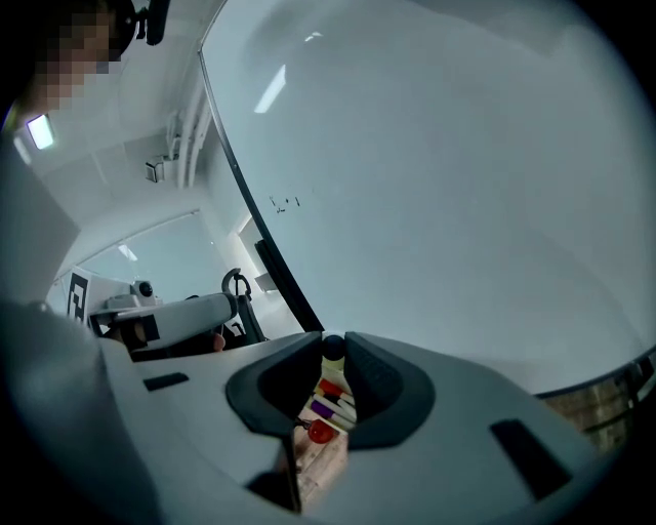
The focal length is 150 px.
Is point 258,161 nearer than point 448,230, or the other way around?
point 448,230

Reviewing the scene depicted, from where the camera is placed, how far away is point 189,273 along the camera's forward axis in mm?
1702

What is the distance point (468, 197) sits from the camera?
7.3cm

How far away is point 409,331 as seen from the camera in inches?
5.54

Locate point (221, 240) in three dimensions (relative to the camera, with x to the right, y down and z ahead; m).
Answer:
(-1.680, -0.264, 2.076)

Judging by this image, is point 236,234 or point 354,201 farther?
point 236,234

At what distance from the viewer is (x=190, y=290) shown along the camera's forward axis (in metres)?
1.68

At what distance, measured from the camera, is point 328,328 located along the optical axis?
0.22 m

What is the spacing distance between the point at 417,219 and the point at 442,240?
0.074ft

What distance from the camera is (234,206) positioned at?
1763 millimetres

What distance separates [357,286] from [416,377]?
0.363ft

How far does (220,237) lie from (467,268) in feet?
8.85

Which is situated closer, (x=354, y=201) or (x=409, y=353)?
(x=409, y=353)

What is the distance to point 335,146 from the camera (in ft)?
0.35

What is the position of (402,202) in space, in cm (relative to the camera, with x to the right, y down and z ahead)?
(4.9, -3.9, 9.9)

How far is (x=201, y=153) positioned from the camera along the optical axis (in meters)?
1.75

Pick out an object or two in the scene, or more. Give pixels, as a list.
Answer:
- dark cap (333, 349)

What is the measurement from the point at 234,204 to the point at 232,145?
198.6 centimetres
